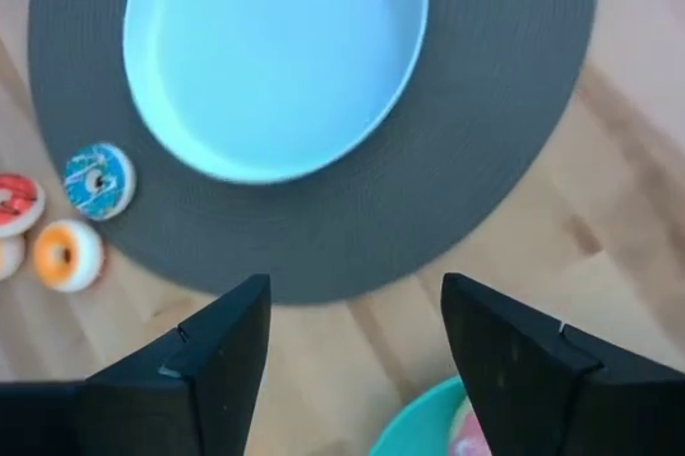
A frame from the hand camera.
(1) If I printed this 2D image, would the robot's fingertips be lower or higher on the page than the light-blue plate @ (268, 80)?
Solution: lower
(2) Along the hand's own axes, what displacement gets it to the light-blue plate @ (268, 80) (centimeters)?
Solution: 4.6 cm to the left; 5.1 cm up; 17.1 cm forward
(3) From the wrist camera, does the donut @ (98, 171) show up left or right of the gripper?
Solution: left
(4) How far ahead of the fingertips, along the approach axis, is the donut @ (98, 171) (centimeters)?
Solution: 16.7 cm
